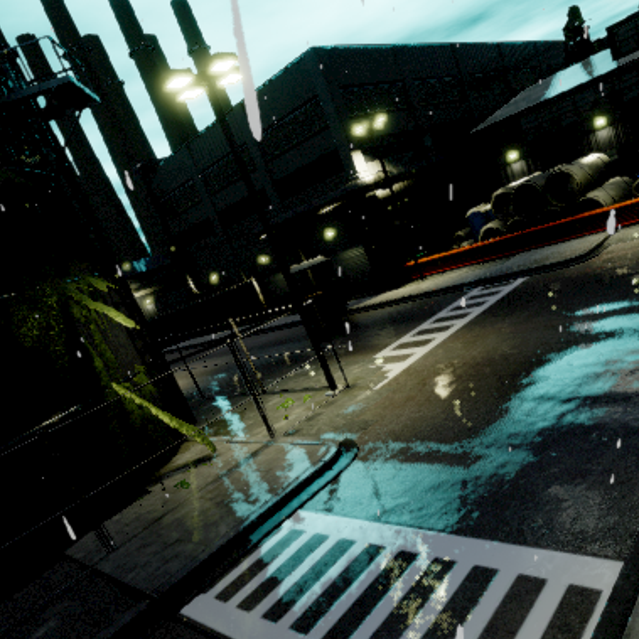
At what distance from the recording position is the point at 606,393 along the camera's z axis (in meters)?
10.3

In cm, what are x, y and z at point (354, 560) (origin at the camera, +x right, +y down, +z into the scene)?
(57, 389, 837)

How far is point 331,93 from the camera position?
113ft

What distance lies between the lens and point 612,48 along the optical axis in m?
33.3

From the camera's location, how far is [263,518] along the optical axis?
10.8 meters

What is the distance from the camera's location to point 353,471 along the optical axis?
1163 centimetres

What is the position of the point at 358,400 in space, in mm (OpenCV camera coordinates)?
(1194, 2446, 15951)

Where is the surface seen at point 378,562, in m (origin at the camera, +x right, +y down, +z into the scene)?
(0.92, 3.80, 8.06)

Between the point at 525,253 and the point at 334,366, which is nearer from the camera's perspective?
the point at 334,366

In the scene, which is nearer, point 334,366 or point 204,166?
point 334,366

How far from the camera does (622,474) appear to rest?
755cm

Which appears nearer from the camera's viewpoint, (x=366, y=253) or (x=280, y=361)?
(x=280, y=361)

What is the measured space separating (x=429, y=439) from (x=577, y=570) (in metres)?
5.56

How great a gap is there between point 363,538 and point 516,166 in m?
34.3

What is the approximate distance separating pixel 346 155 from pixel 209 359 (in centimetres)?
1609

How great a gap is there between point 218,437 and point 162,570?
725 cm

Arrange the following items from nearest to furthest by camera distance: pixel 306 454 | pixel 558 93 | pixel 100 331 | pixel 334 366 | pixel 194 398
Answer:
pixel 306 454, pixel 100 331, pixel 334 366, pixel 194 398, pixel 558 93

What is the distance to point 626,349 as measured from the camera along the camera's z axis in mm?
11920

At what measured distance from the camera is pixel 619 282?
1747 cm

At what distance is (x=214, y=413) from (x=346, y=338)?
7.98 meters

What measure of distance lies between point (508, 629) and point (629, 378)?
22.4 feet

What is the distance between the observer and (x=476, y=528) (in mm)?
7818

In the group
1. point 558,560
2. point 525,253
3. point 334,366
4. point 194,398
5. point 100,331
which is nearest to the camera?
point 558,560
